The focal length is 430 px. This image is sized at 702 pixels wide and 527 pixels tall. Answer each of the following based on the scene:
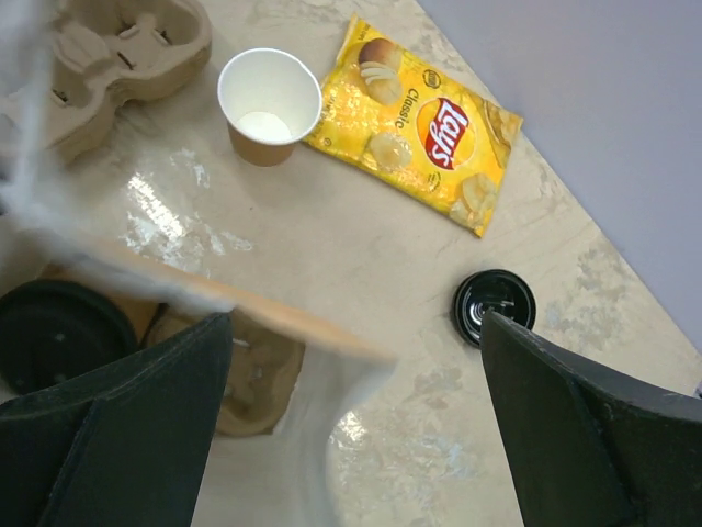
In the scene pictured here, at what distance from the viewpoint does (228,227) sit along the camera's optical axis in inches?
16.84

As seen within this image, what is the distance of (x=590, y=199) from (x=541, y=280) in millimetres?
133

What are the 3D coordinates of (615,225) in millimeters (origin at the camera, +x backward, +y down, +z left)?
(-559, -58, -335)

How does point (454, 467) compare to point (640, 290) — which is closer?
point (454, 467)

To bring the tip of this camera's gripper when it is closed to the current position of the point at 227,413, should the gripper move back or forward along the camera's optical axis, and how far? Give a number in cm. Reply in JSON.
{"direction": "forward", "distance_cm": 20.4}

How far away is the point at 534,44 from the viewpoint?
1.564ft

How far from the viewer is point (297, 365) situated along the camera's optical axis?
38.5cm

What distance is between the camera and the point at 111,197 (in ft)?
1.310

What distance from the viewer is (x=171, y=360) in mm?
101

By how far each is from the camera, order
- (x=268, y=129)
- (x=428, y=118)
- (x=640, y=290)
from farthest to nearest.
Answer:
(x=640, y=290) > (x=428, y=118) > (x=268, y=129)

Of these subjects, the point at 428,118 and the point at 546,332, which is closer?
the point at 428,118

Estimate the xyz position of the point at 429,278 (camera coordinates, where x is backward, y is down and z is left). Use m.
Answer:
(-0.486, 0.009, -0.078)

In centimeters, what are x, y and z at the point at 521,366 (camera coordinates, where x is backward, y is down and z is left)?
(-11.2, 2.5, -4.2)

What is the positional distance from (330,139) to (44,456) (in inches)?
17.00

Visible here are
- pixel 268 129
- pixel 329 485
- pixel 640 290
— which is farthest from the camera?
pixel 640 290

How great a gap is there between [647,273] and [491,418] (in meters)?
0.301

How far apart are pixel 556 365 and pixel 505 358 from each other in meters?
0.029

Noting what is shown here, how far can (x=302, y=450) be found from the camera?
41.6cm

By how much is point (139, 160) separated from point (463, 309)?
1.175ft

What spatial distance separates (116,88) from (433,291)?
1.178 ft

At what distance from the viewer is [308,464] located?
1.363 ft

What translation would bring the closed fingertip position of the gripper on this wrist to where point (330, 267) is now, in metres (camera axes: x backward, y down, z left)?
(-0.304, -0.021, 0.029)

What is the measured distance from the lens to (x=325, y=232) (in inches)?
18.01

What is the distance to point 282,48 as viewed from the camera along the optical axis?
47.6 centimetres

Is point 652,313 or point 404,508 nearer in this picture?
point 404,508

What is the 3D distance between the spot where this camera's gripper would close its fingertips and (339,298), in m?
0.302

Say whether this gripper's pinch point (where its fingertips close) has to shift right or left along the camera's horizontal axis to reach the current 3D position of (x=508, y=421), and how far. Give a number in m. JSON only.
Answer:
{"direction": "right", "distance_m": 0.044}
